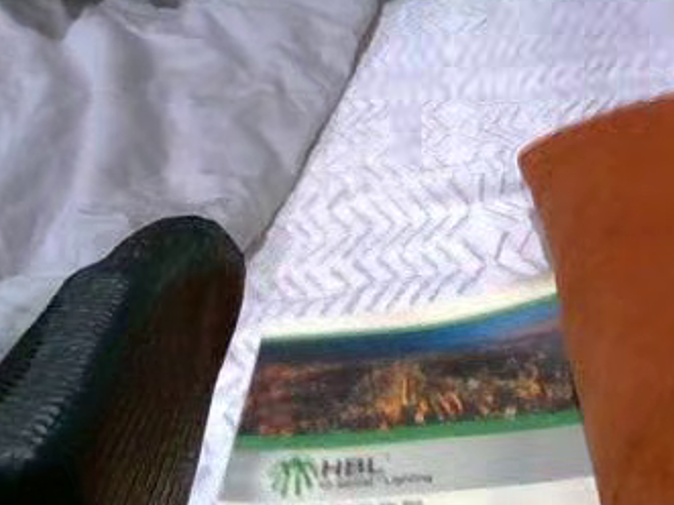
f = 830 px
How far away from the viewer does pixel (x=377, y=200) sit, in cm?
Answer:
About 66.7 cm.
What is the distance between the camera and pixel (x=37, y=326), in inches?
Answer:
About 3.0 in.
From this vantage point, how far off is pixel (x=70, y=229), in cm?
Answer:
About 64.9 cm.
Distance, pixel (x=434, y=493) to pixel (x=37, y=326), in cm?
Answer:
About 38.2 cm.
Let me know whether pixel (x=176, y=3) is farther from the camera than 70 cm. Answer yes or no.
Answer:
Yes.
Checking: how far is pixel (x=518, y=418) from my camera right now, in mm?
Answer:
About 452 mm.
